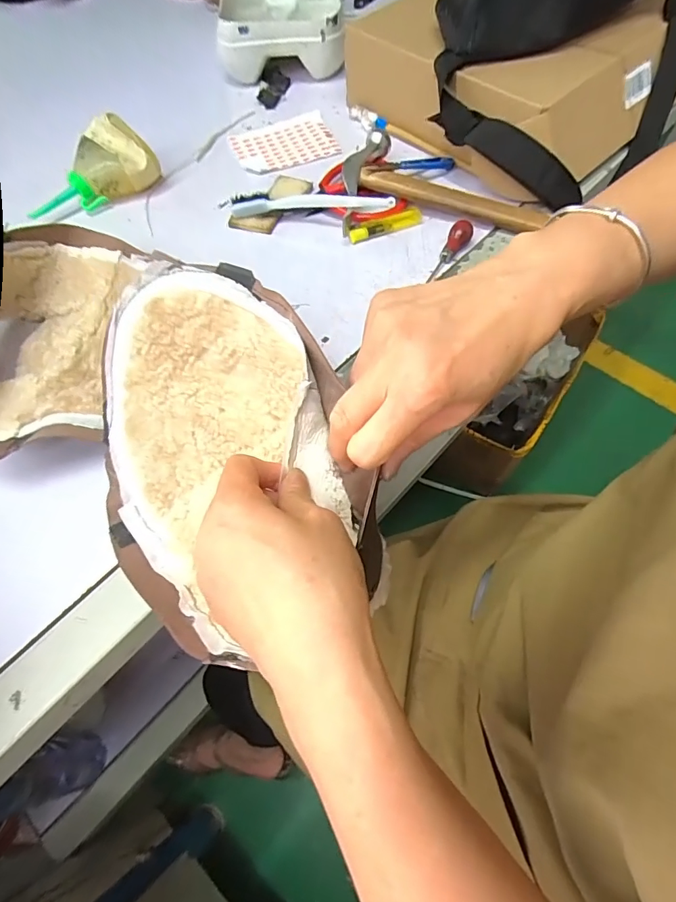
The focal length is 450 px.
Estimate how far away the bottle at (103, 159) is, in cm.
47.3
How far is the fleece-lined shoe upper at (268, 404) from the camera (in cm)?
30.5
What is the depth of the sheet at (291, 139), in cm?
53.4
